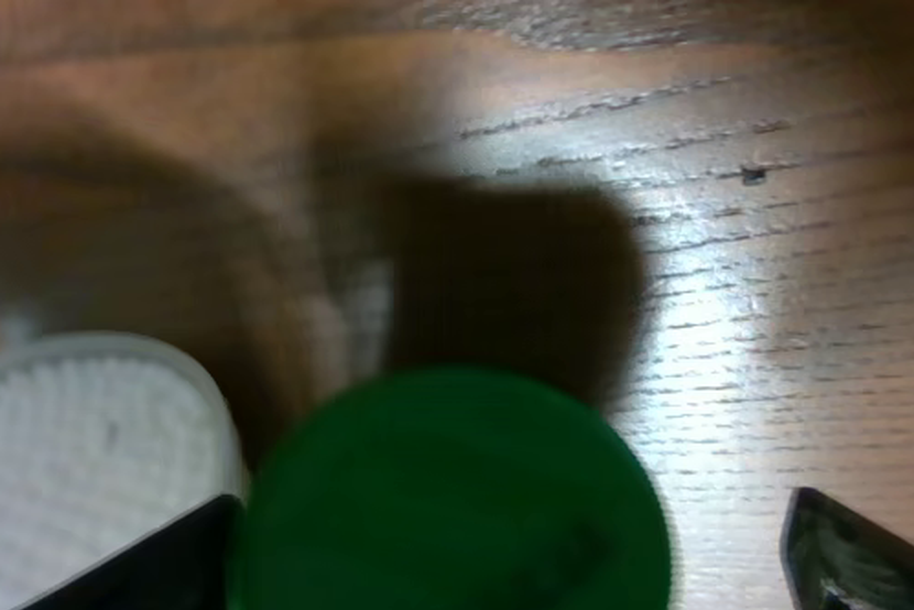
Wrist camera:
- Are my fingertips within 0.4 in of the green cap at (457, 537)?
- no
